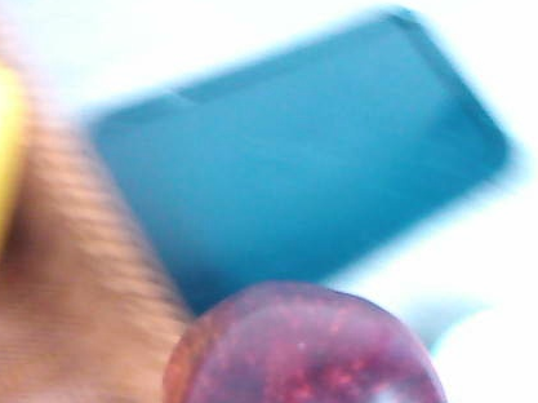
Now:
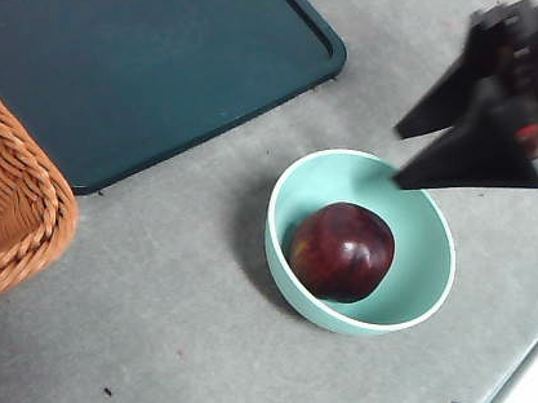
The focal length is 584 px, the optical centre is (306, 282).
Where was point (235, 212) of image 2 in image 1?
hidden
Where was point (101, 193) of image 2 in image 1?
hidden
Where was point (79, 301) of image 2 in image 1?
out of view
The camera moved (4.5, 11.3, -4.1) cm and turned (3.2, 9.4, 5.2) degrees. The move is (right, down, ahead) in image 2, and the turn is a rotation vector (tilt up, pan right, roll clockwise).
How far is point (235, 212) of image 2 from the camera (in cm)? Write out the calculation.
In image 1: hidden, so can't triangulate
Estimated depth: about 38.4 cm
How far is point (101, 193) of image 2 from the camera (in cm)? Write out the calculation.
In image 1: hidden, so can't triangulate
Estimated depth: about 35.5 cm
